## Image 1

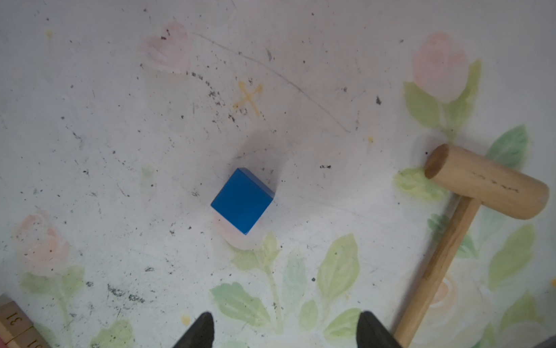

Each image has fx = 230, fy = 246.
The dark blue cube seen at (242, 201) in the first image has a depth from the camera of 5.8 inches.
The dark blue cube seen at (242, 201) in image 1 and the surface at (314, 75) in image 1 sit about 4.0 inches from each other.
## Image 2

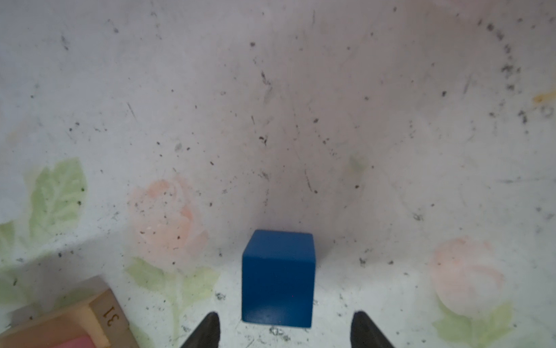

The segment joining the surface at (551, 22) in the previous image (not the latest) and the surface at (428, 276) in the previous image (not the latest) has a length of 7.5 inches.
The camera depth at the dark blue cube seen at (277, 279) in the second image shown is 3.6 inches.
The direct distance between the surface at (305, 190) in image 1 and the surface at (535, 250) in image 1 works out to 7.4 inches.
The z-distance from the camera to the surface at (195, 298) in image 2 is 4.9 inches.
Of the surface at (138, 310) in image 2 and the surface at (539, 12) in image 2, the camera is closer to the surface at (539, 12) in image 2.
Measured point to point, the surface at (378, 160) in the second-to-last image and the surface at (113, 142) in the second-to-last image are 7.9 inches apart.
